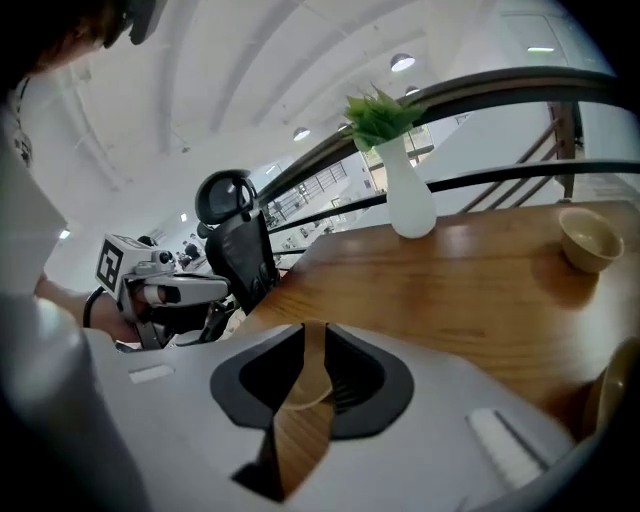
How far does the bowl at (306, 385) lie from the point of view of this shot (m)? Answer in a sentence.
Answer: The z-distance from the camera to the bowl at (306, 385) is 0.169 m.
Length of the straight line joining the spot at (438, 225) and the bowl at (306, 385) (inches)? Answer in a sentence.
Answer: The spot at (438, 225) and the bowl at (306, 385) sit about 15.4 in from each other.
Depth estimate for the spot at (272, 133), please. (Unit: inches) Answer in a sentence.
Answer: Relative to the camera, the spot at (272, 133) sits at a depth of 163.3 in.
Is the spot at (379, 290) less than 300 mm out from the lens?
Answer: yes
